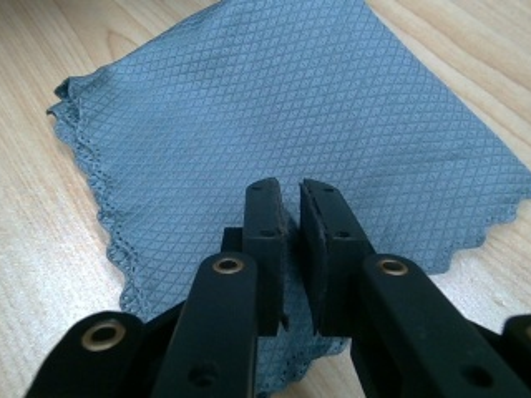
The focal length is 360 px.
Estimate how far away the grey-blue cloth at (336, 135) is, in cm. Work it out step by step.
Actual size ≈ 12.3 cm
Edge pixels: (87, 176), (472, 113)
Size in pixels = sqrt((472 - 87)^2 + (176 - 113)^2) = 390 px
Depth = focal length * actual size / size in pixels = 360 * 12.3 / 390 = 11.4 cm
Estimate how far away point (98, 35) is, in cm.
15.1
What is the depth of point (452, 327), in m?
0.052
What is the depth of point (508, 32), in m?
0.152
